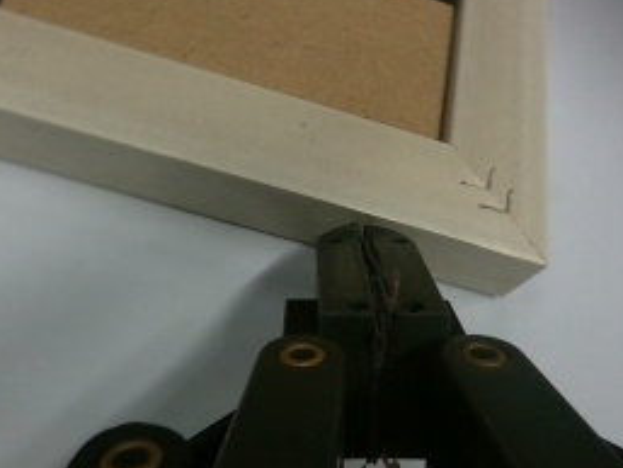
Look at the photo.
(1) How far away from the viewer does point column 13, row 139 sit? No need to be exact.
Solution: 13 centimeters.
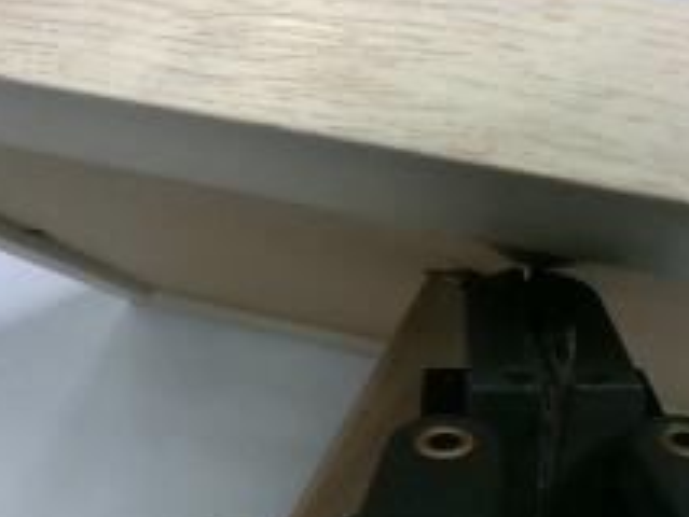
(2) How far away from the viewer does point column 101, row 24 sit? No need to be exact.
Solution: 8 centimeters.
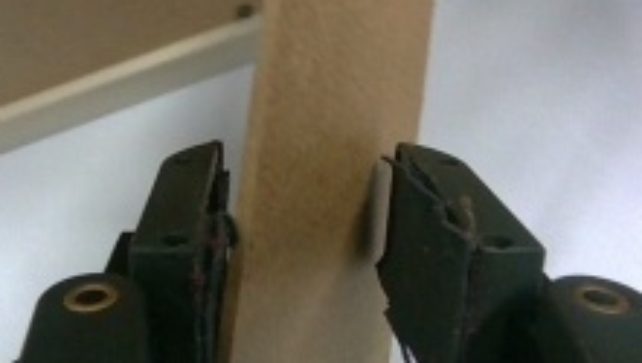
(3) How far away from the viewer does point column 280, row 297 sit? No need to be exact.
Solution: 9 centimeters.
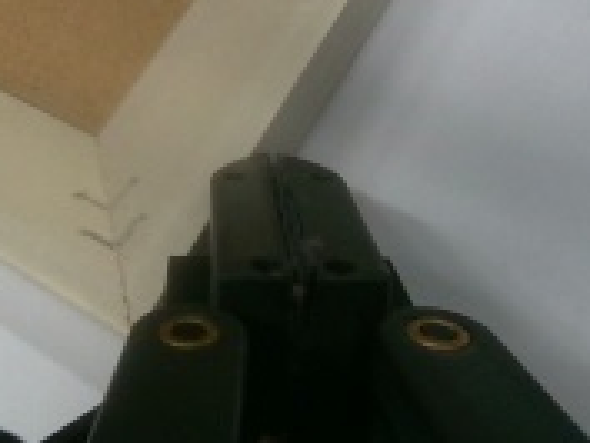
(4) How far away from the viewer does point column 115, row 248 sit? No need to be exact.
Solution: 9 centimeters.
